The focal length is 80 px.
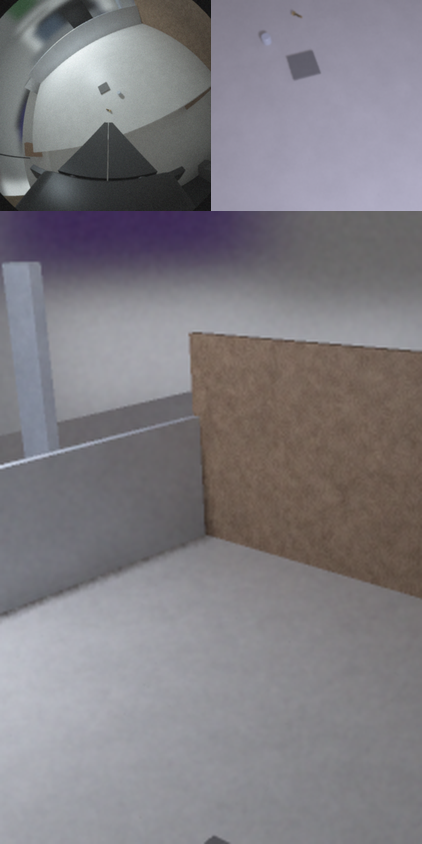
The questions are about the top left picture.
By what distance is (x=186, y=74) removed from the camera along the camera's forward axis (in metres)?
0.315

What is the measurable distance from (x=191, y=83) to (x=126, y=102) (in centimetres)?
41.4

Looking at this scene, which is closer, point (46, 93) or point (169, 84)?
point (169, 84)

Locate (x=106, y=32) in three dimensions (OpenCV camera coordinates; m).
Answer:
(0.012, -0.909, 0.785)

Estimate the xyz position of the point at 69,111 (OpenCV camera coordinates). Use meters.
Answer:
(-0.249, 0.046, 0.557)

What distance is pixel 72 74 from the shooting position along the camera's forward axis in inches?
28.63

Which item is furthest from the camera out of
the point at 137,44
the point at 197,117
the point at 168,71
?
the point at 197,117

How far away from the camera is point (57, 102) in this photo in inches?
26.21

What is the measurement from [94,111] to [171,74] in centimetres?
50.0

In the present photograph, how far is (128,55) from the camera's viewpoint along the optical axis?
0.532 m

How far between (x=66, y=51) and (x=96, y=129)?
3.438 feet

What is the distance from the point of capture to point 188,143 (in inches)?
22.64

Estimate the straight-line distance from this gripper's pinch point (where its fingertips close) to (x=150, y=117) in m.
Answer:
0.275

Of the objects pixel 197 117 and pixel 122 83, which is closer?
pixel 122 83

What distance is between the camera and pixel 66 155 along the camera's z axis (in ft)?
3.834

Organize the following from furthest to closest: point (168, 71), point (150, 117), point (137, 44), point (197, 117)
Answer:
1. point (197, 117)
2. point (137, 44)
3. point (168, 71)
4. point (150, 117)

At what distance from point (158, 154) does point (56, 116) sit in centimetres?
110.2

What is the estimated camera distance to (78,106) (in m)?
0.540

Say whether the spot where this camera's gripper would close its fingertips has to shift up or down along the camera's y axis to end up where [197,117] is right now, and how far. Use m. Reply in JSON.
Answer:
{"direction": "down", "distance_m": 0.121}

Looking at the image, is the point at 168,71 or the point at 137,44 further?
the point at 137,44

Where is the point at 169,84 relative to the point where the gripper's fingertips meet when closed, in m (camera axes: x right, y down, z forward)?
(0.334, -0.151, 0.196)

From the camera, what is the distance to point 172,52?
0.394 meters

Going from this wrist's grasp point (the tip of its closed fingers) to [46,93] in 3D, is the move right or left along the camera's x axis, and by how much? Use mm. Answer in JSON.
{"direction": "left", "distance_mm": 715}

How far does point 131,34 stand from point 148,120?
0.845 metres

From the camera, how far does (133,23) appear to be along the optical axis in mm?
696

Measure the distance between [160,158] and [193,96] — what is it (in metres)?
0.783

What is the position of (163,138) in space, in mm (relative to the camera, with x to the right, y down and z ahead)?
(659, 369, 755)
